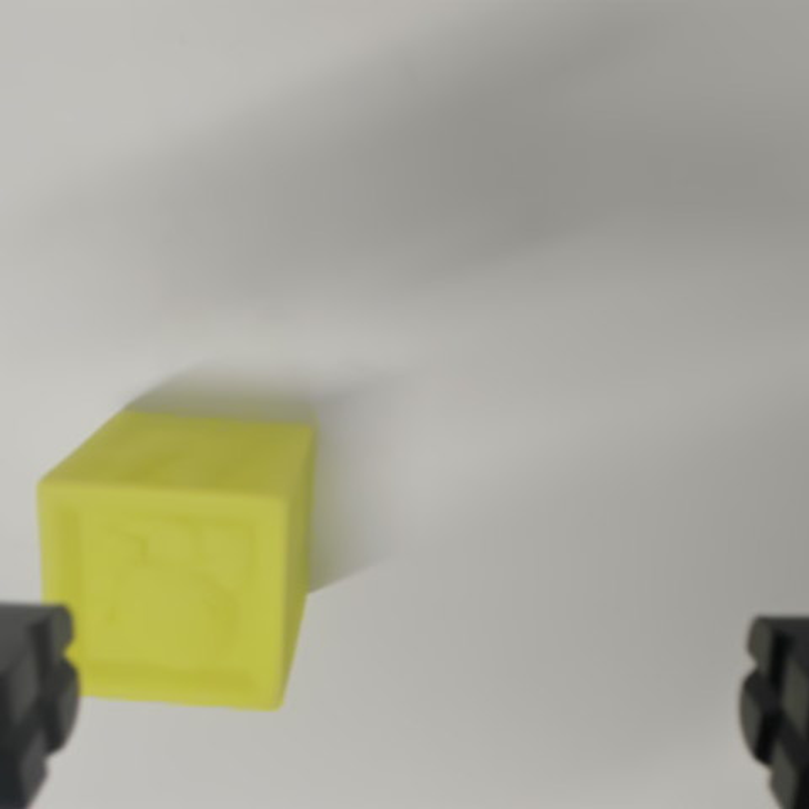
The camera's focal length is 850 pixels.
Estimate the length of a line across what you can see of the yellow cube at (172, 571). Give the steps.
True size ≈ 8.2 cm
Opposite edges: (166, 702), (181, 386)
Apparent size = √((181 - 166)² + (702 - 386)²) = 316 px
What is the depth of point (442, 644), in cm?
24.9
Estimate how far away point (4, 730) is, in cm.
8.9
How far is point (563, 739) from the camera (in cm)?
25.6
